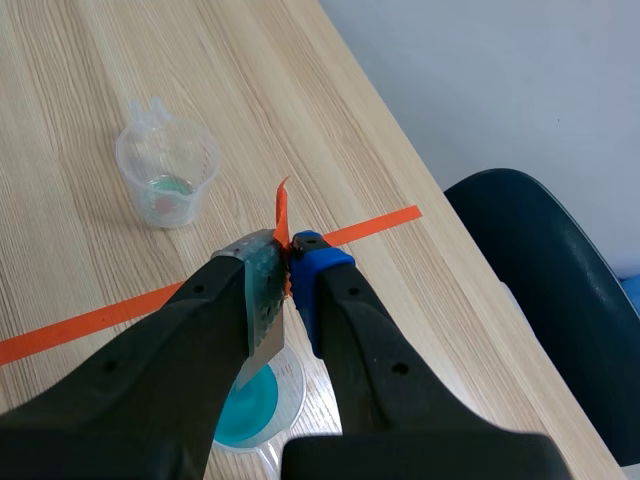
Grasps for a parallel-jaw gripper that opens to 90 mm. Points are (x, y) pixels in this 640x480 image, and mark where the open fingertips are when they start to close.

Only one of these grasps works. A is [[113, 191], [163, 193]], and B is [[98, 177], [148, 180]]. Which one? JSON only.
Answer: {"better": "B", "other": "slips"}

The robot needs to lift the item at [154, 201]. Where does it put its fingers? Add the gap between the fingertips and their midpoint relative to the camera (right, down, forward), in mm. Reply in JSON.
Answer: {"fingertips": [[172, 158], [181, 113]], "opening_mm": 63, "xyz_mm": [-159, -110, 416]}

